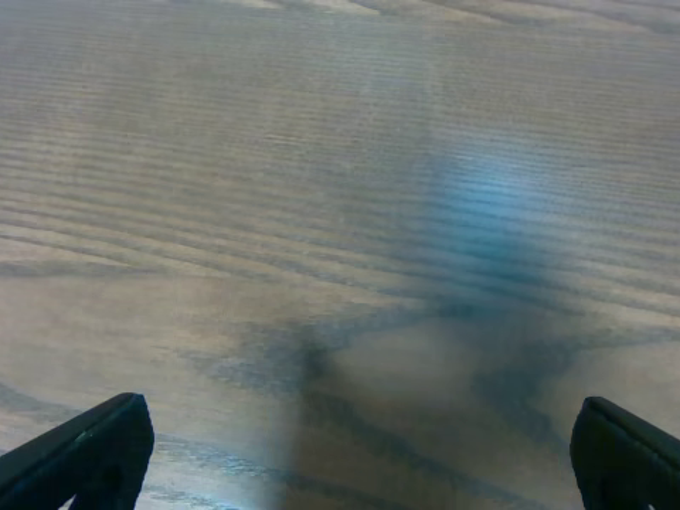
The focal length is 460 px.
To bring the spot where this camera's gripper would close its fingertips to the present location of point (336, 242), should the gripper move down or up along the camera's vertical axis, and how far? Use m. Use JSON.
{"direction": "up", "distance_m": 0.039}

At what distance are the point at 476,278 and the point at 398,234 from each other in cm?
4.0

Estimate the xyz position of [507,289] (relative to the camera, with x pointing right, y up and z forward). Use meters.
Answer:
(0.073, -0.015, 0.196)

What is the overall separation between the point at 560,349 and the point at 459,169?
0.095 meters

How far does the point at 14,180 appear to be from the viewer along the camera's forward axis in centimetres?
24.0

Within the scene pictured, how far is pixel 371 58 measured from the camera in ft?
0.856

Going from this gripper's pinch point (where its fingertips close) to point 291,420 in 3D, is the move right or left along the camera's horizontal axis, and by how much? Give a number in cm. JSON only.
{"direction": "left", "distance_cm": 2.2}

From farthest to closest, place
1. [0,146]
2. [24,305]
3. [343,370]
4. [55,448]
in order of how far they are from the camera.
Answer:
[0,146] > [24,305] > [343,370] > [55,448]

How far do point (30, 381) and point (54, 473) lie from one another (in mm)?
153

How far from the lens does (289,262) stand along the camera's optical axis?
0.686 ft

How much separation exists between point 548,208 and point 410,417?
0.115 meters

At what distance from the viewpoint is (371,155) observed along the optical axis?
232mm

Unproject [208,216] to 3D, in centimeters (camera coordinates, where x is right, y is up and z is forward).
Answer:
(-6.2, 1.9, 22.3)

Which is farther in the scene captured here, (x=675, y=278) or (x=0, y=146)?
(x=0, y=146)

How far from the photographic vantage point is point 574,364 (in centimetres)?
18.1

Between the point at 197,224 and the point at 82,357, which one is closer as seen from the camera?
the point at 82,357

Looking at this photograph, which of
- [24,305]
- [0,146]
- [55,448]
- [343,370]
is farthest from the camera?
[0,146]

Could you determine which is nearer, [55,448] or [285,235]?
[55,448]

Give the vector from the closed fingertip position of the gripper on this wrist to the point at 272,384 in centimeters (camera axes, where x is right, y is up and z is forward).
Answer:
(-3.0, -1.8, 9.1)

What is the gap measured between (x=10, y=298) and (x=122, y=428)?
166 mm

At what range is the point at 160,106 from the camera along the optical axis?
25.5 cm

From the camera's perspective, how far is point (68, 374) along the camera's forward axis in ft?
0.638

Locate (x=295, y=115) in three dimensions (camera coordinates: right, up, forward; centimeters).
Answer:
(-2.3, 7.4, 24.6)

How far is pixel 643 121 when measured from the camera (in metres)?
0.230

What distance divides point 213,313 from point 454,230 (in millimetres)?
114

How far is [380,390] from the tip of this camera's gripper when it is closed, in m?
0.090

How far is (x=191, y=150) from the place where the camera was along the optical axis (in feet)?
0.790
